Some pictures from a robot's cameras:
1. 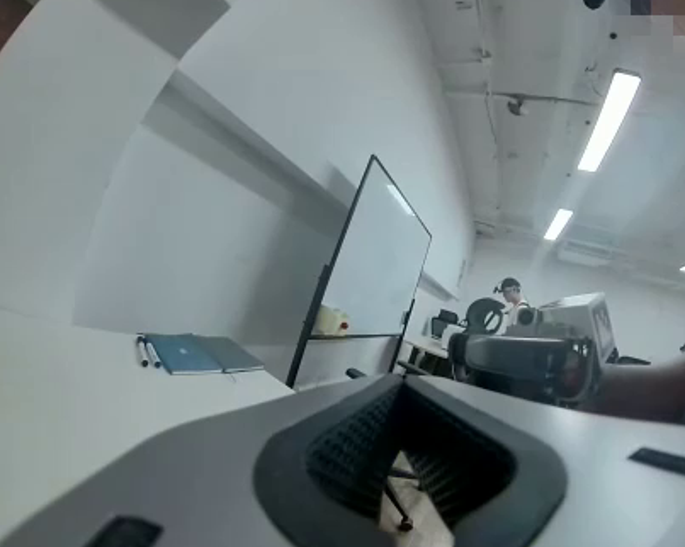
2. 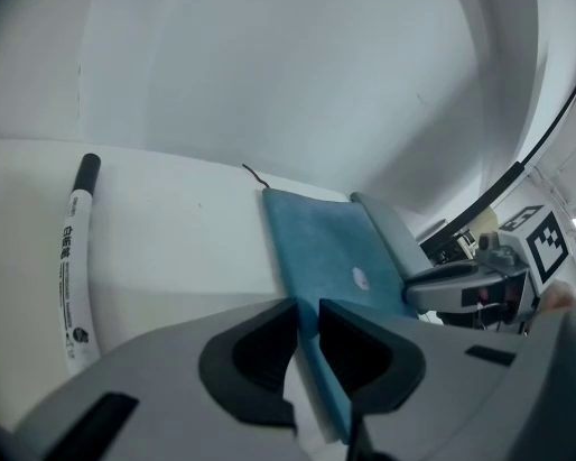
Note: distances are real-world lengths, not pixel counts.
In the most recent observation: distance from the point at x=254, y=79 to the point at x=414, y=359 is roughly 0.4 m
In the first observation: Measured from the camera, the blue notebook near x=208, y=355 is 0.7 m away.
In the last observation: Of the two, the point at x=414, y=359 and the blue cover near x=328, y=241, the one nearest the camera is the point at x=414, y=359.
